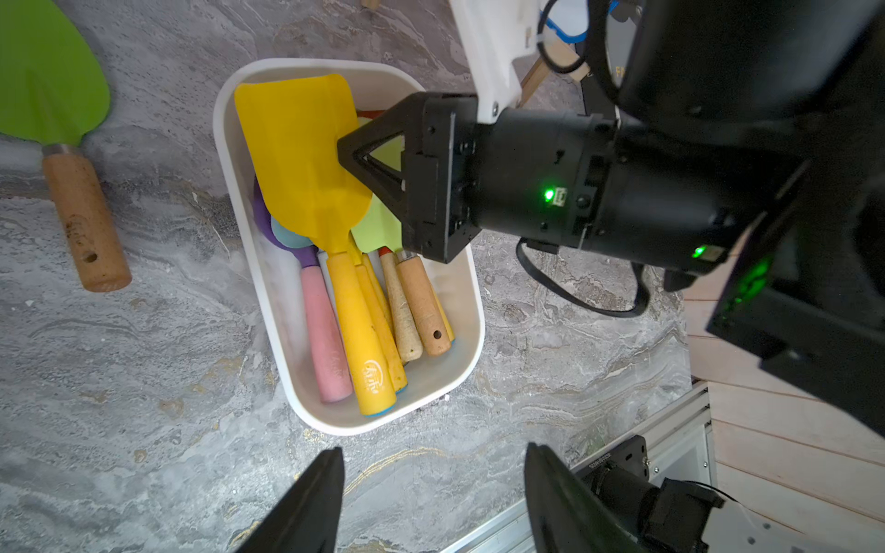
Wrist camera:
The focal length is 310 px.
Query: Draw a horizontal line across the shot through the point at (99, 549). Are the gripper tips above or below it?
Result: Above.
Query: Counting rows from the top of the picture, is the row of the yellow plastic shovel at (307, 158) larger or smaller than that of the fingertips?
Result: Smaller.
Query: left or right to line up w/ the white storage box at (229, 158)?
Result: Left.
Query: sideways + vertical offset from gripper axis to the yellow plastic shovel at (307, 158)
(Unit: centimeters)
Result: Left 7.5 cm and up 6.7 cm.
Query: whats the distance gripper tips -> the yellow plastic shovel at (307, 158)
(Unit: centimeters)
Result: 16.6 cm.
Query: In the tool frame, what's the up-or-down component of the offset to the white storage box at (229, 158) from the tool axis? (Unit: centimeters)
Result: Up 6.6 cm.
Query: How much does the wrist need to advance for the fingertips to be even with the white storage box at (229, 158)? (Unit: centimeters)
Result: 13.7 cm.
